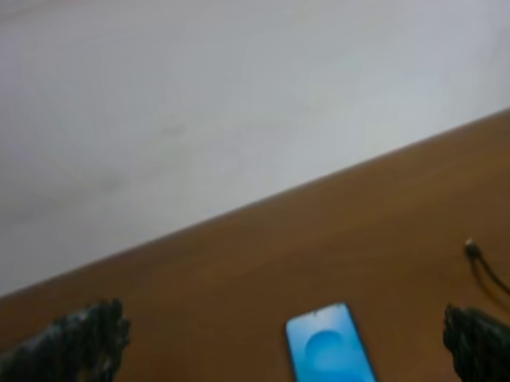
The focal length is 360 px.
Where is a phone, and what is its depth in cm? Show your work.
Pixel: (330, 360)
Edges: (293, 369), (362, 346)
Apparent span = √((362 − 293)² + (369 − 346)²) = 73 px
True span ≈ 7.5 cm
Distance from the camera = focal length × true span / apparent span = 360 × 7.5 / 73 = 37.0 cm
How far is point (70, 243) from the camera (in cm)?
58.0
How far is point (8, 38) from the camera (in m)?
0.421
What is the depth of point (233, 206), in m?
0.620
